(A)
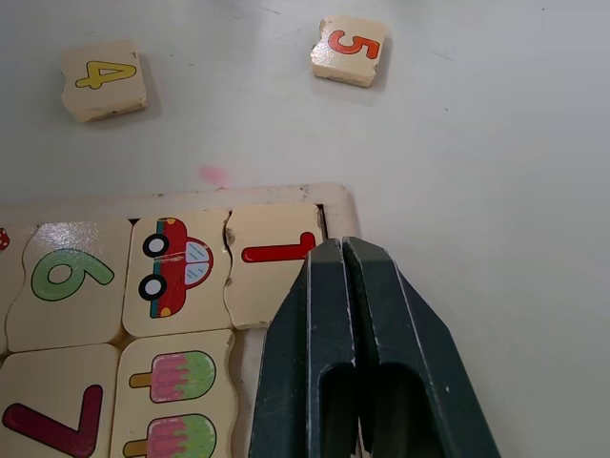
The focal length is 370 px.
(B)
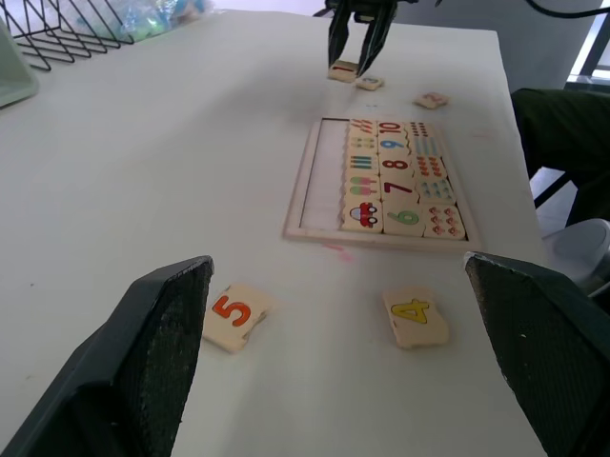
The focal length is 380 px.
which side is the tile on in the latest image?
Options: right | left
right
